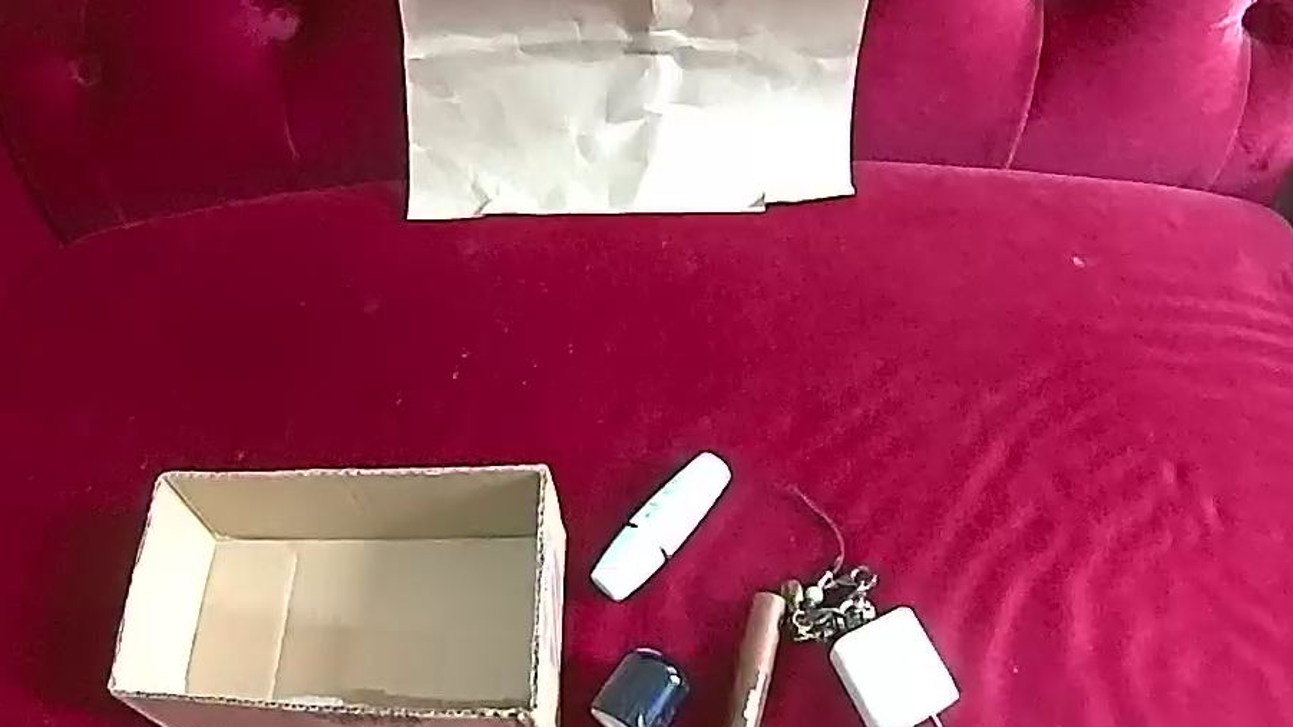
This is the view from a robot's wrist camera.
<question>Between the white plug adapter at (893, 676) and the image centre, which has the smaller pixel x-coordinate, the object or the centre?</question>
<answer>the centre</answer>
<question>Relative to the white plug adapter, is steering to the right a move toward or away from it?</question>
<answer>toward</answer>
